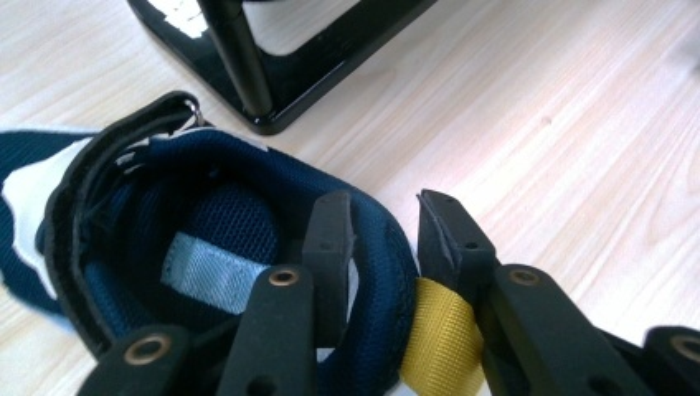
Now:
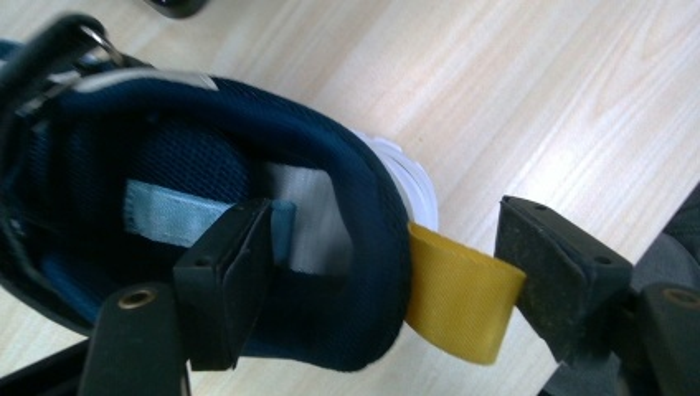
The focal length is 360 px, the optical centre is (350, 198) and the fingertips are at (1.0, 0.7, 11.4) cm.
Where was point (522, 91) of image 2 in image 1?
[566, 213]
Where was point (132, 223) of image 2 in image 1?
[168, 274]
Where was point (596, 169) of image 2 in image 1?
[664, 301]
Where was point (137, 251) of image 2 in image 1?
[164, 302]
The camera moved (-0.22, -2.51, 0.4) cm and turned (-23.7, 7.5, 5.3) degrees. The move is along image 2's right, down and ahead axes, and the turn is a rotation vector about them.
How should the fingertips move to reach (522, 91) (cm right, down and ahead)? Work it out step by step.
In image 1: (566, 213)
Lens distortion: small
Without the rotation = (566, 213) rotated by (23.7, -7.5, -5.3) degrees = (514, 43)
Shift in y = 43 − 91 = -48 px
Pixels from centre = 43 − 198 = -155 px
Depth = (focal length × move down − pixels from centre × move ahead) ÷ shift = (360 × (-2.51) − (-155) × 0.4) ÷ (-48) = (-903.6 − (-62)) ÷ (-48) = -841.6 ÷ (-48) = 17.5 cm
Right of the camera = (x − centre x) × depth ÷ focal length = (522 − 350) × 17.5 ÷ 360 = 8.4 cm
Down from the camera = (y − centre y) × depth ÷ focal length = (91 − 198) × 17.5 ÷ 360 = -5.2 cm
Offset = (right, down, depth) − fingertips = (8.4, -5.2, 17.5) − (1.0, 0.7, 11.4) = (7.4, -5.9, 6.1) cm
Is that point where the fingertips would close? no
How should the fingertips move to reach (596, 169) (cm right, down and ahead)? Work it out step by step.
In image 1: (664, 301)
Lens distortion: small
Without the rotation = (664, 301) rotated by (23.7, -7.5, -5.3) degrees = (586, 122)
Shift in y = 122 − 169 = -47 px
Pixels from centre = 122 − 198 = -76 px
Depth = (focal length × move down − pixels from centre × move ahead) ÷ shift = (360 × (-2.51) − (-76) × 0.4) ÷ (-47) = (-903.6 − (-30.4)) ÷ (-47) = -873.2 ÷ (-47) = 18.6 cm
Right of the camera ≈ 12.9 cm
Down from the camera ≈ -1.5 cm
Offset = (right, down, depth) − fingertips = (12.9, -1.5, 18.6) − (1.0, 0.7, 11.4) = (11.9, -2.2, 7.2) cm
Is that point where the fingertips would close? no
